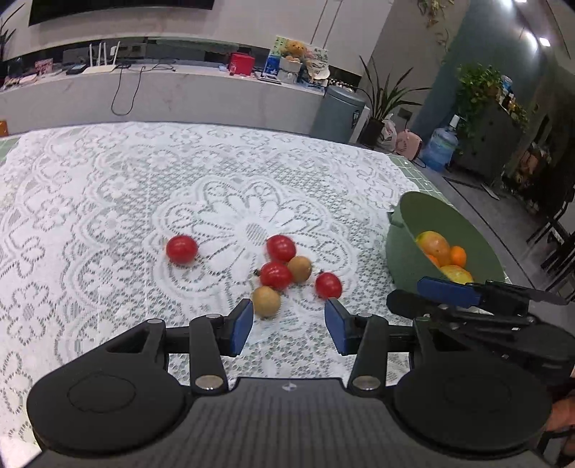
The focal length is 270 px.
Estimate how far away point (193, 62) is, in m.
1.343
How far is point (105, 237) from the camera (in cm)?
24.2
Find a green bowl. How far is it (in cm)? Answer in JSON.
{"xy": [420, 212], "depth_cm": 37.6}
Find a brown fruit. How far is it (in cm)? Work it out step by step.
Location: (300, 265)
Edge pixels: (295, 256), (306, 280)
Size in the image = √((306 - 295)² + (280 - 256)²) = 26 px
Real size ≈ 2.7 cm
Distance = focal length × real size / size in the image = 270 × 2.7 / 26 = 28.0 cm
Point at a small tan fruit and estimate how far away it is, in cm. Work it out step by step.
Location: (266, 301)
Edge pixels: (266, 286), (266, 317)
Size in the image = 317 - 286 = 31 px
Real size ≈ 2.8 cm
Distance = focal length × real size / size in the image = 270 × 2.8 / 31 = 24.4 cm
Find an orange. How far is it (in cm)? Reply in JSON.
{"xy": [458, 252], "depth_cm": 34.8}
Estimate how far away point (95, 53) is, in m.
0.959
